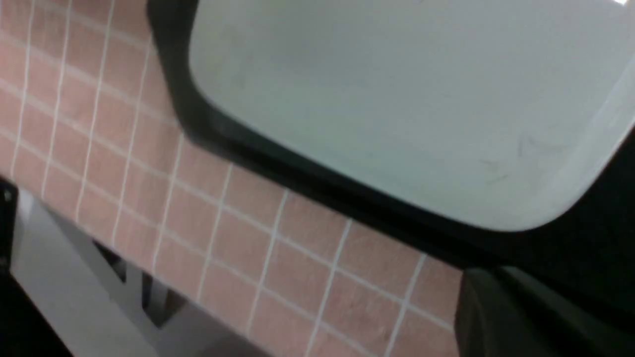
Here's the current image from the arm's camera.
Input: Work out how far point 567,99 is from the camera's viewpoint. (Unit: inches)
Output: 8.4 inches
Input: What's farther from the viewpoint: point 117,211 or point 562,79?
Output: Point 117,211
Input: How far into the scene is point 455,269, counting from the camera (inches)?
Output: 10.0 inches
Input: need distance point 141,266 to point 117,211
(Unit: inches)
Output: 2.0 inches
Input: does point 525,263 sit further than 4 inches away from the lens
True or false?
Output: True
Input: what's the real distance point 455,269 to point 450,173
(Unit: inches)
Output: 2.2 inches
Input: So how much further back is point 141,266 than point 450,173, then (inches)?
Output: 5.1 inches
